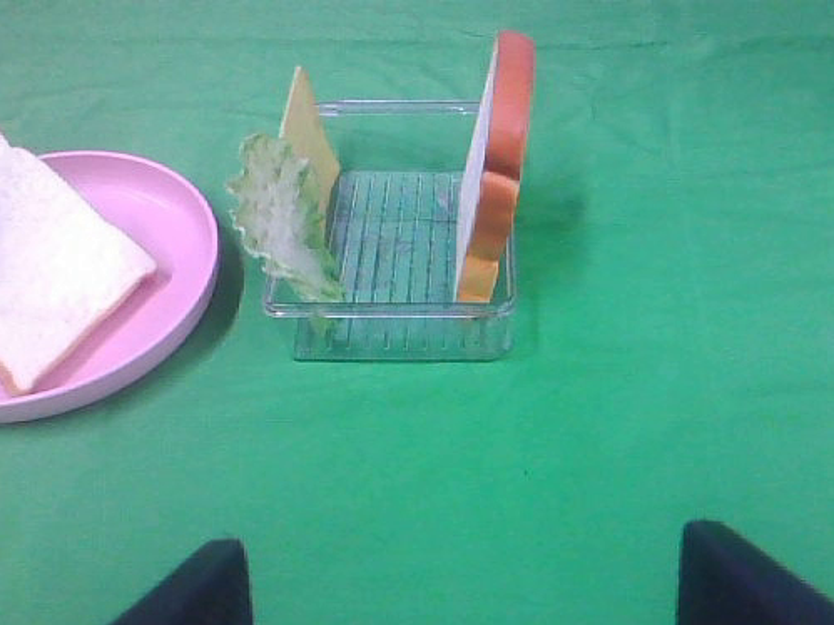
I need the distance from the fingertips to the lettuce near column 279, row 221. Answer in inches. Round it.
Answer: 14
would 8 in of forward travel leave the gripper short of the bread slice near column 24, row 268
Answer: yes
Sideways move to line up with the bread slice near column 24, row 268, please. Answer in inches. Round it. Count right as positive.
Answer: -9
